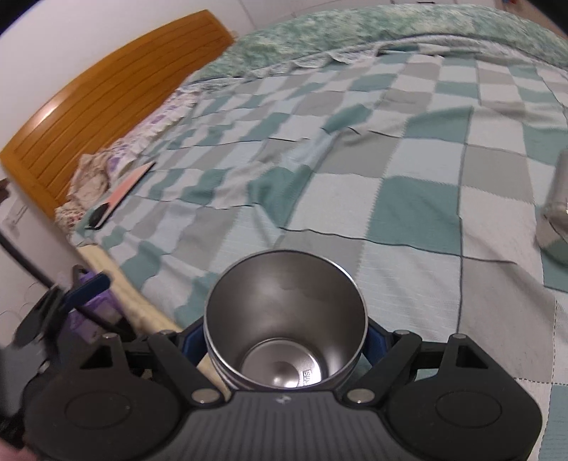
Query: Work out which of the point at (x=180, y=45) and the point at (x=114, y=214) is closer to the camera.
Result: point at (x=114, y=214)
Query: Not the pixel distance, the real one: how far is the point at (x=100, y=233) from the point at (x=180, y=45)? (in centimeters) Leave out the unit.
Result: 154
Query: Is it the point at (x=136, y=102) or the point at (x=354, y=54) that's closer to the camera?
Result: point at (x=354, y=54)
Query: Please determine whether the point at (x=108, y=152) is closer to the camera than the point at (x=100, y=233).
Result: no
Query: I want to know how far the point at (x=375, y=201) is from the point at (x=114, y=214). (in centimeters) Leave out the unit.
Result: 69
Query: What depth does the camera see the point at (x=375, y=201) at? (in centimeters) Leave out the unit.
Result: 29
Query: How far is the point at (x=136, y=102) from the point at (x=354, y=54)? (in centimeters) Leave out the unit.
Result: 122
